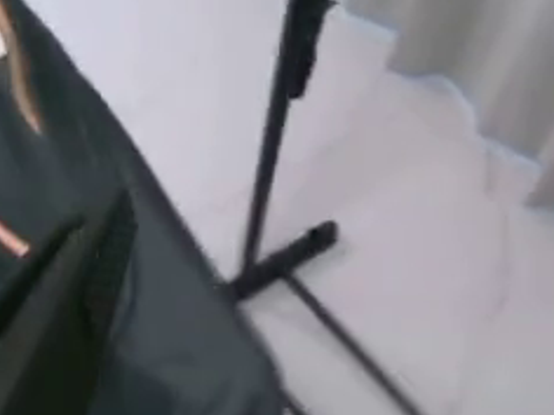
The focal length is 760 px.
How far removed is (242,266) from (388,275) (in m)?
0.280

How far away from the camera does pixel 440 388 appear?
121.5 cm

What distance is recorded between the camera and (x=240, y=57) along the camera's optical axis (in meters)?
1.589

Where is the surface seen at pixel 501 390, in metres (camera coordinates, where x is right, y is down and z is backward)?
(0.373, 0.306, -1.225)

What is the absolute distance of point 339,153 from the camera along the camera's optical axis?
1481mm

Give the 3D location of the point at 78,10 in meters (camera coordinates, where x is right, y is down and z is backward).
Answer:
(-0.399, -0.399, -1.599)

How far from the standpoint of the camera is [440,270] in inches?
53.22

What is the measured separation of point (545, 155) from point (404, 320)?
1.499 ft

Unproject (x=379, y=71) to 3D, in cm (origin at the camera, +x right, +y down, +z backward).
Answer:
(22.0, -29.1, -162.7)

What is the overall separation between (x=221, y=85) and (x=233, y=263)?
0.414m

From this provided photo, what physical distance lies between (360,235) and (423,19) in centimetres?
48.8

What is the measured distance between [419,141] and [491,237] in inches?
10.00

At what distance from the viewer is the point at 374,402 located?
118.1 centimetres

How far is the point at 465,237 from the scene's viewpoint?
4.603 ft

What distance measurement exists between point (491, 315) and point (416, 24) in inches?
24.53

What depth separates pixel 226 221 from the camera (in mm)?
1351

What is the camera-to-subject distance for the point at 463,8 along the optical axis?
59.14 inches

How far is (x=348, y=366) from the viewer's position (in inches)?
47.72
